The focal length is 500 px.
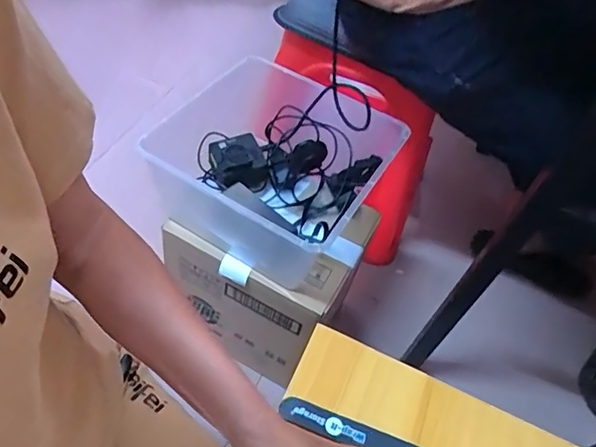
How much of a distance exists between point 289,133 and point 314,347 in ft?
1.549

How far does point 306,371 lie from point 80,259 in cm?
22.3

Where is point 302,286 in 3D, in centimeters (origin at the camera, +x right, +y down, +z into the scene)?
(0.6, 9.2, 73.4)

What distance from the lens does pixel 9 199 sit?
0.238 meters

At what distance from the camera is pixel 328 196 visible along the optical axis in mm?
853

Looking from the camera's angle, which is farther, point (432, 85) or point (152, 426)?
point (432, 85)

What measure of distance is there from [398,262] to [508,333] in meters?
0.282

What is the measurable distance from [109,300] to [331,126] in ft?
1.767

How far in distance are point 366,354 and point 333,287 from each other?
299 mm

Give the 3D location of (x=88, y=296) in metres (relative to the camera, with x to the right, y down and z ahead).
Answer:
(-0.156, 0.054, 0.365)

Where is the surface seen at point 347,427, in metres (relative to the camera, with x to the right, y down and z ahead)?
(0.038, 0.156, 0.389)

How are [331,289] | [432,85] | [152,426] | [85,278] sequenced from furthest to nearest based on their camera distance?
[432,85]
[331,289]
[152,426]
[85,278]

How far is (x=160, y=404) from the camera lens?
1.545ft

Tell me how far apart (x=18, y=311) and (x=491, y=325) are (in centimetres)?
110.2

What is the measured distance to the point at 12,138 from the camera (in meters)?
0.235

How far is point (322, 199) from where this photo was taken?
850 millimetres

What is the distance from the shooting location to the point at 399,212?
112.9cm

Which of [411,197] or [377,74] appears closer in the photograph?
[377,74]

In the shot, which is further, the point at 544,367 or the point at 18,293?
the point at 544,367

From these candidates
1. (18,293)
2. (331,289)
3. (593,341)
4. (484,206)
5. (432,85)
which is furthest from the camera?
(484,206)

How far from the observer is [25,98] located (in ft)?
0.814

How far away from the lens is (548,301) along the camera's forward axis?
3.739 feet

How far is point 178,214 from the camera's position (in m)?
0.760
